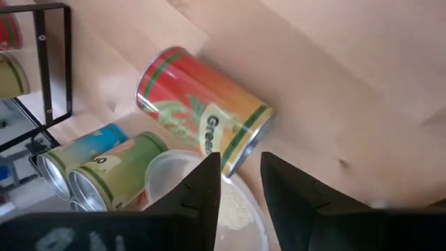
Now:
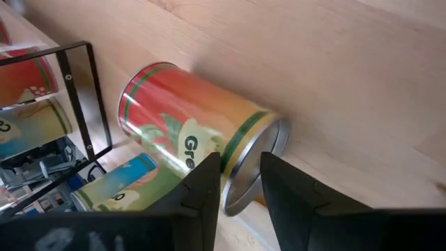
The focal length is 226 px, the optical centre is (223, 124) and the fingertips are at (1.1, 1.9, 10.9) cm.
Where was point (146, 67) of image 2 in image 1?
[167, 51]
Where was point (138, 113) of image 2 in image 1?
[160, 90]
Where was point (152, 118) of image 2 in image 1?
[175, 96]
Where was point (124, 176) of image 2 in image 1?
[96, 143]
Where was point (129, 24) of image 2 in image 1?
[126, 3]
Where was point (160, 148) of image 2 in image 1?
[175, 122]
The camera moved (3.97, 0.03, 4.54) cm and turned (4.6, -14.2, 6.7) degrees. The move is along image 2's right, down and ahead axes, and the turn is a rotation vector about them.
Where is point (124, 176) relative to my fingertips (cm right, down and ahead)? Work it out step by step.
Same point in image 1: (96, 143)
Lens distortion: small
With the camera's turn undone = (96, 143) rotated by (-4.6, 14.2, -6.7) degrees = (164, 169)
Disparity in x = 164 - 124 = 40 px
Pixels from centre = 164 - 223 = -59 px
Depth = (focal length * move right - pixels from centre * move ahead) / disparity = (226 * 3.97 - (-59) * 4.54) / 40 = (897.22 - (-267.86)) / 40 = 1165.08 / 40 = 29.1 cm
Right of the camera = (x - centre x) * depth / focal length = (124 - 223) * 29.1 / 226 = -12.7 cm
Down from the camera = (y - centre y) * depth / focal length = (176 - 124) * 29.1 / 226 = 6.7 cm
Offset = (right, down, depth) - fingertips = (-12.7, 6.7, 29.1) - (1.1, 1.9, 10.9) = (-13.8, 4.8, 18.2) cm
Would the fingertips close on that exact spot? no
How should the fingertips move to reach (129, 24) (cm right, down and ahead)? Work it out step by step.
Same point in image 1: (126, 3)
Lens distortion: small
With the camera's turn undone = (126, 3) rotated by (-4.6, 14.2, -6.7) degrees = (178, 41)
Disparity in x = 178 - 129 = 49 px
Pixels from centre = 178 - 223 = -45 px
Depth = (focal length * move right - pixels from centre * move ahead) / disparity = (226 * 3.97 - (-45) * 4.54) / 49 = (897.22 - (-204.3)) / 49 = 1101.52 / 49 = 22.5 cm
Right of the camera = (x - centre x) * depth / focal length = (129 - 223) * 22.5 / 226 = -9.4 cm
Down from the camera = (y - centre y) * depth / focal length = (24 - 124) * 22.5 / 226 = -10.0 cm
Offset = (right, down, depth) - fingertips = (-9.4, -10.0, 22.5) - (1.1, 1.9, 10.9) = (-10.5, -11.9, 11.6) cm
Would the fingertips close on that exact spot? no
